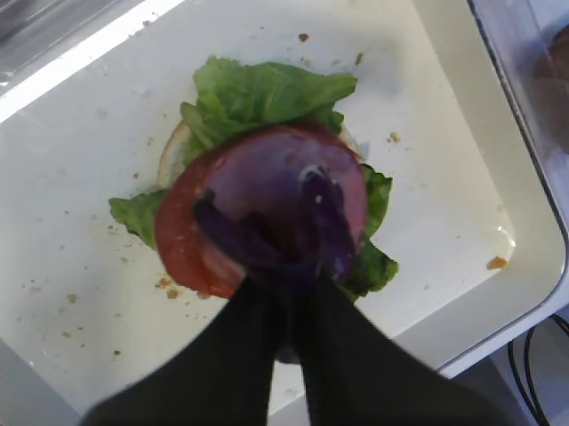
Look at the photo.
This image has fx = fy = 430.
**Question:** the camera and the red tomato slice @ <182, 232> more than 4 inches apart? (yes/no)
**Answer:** Yes

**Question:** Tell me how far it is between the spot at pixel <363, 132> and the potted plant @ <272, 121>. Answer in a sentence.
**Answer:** I can't see the potted plant here.

